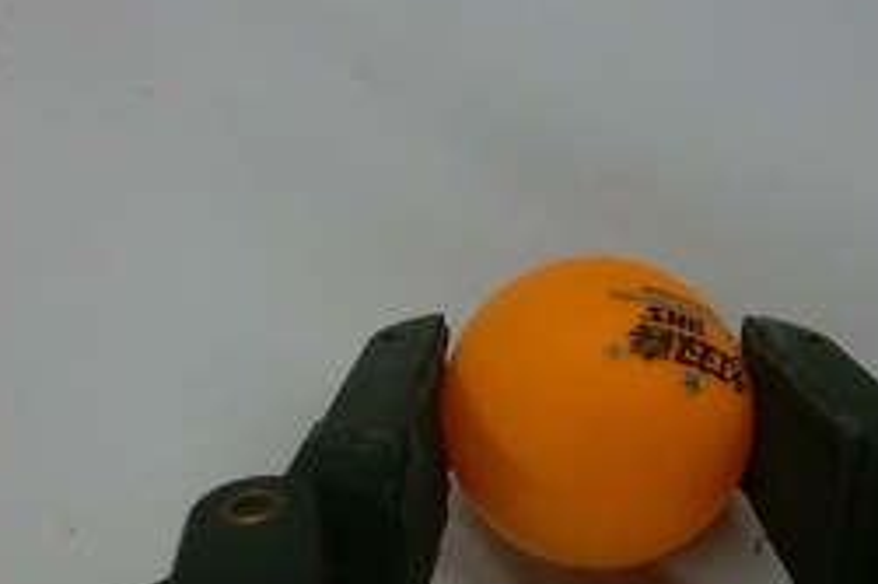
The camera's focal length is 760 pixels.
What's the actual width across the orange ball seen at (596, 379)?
32 mm
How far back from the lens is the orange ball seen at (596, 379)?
71 mm
